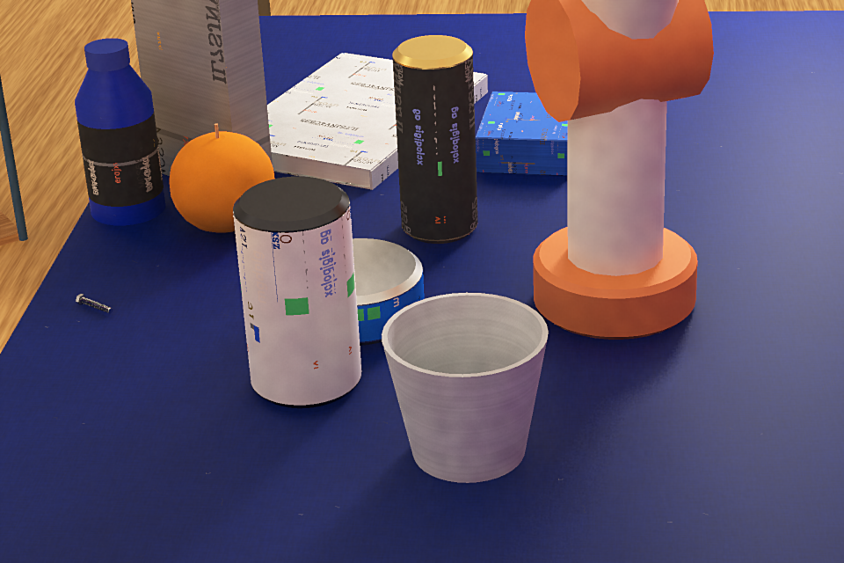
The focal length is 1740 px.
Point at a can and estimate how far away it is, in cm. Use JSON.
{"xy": [436, 138], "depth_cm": 114.9}
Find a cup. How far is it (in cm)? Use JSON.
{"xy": [466, 407], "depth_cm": 90.9}
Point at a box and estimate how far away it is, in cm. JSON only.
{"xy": [520, 137], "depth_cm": 127.1}
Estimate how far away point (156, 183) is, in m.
1.239
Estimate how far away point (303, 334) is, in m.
0.987
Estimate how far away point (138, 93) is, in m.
1.205
